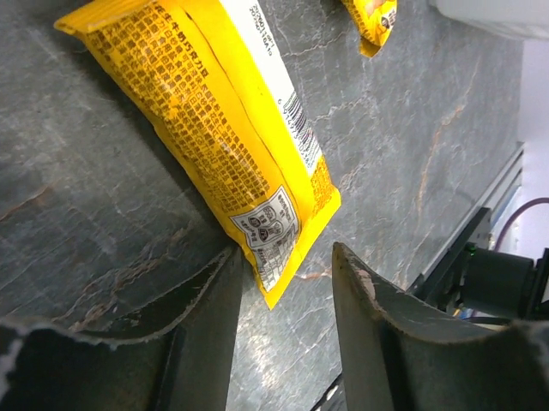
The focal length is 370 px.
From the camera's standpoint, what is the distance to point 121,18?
91 millimetres

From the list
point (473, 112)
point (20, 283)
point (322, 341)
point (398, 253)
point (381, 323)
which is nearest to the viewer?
point (381, 323)

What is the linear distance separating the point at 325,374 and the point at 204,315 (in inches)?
6.49

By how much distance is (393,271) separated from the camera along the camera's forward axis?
0.269 m

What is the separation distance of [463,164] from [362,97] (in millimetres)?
203

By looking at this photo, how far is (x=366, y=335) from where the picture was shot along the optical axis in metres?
0.077

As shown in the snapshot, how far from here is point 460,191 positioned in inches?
14.07

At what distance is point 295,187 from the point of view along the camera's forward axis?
0.135 m

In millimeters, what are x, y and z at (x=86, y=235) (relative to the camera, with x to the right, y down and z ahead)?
(-55, 9, 110)

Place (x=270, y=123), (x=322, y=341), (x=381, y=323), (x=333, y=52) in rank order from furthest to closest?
(x=322, y=341) → (x=333, y=52) → (x=270, y=123) → (x=381, y=323)

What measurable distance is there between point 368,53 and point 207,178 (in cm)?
9.9

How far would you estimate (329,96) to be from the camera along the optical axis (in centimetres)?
18.4

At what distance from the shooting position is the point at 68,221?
0.106 meters

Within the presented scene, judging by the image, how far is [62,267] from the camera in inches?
4.20

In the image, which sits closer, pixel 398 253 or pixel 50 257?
pixel 50 257

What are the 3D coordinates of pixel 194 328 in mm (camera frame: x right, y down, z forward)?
(-16, 24, 74)

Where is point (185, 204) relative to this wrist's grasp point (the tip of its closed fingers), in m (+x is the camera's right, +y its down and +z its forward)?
(-0.036, -0.020, -0.016)

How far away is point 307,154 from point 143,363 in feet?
0.340

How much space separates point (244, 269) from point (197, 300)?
7.0 centimetres

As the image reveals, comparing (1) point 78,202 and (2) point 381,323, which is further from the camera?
(1) point 78,202

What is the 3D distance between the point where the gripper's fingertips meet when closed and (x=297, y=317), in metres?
0.058

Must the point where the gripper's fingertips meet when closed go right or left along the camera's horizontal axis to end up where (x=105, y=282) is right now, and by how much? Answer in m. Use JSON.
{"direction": "left", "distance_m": 0.056}

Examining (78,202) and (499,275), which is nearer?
(78,202)

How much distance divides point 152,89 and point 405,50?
19.0cm

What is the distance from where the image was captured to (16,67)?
0.092 meters

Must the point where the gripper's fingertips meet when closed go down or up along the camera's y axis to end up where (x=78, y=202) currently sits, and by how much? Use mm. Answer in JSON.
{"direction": "up", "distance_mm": 20}

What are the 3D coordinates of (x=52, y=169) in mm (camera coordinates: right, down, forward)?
(-59, -10, 101)
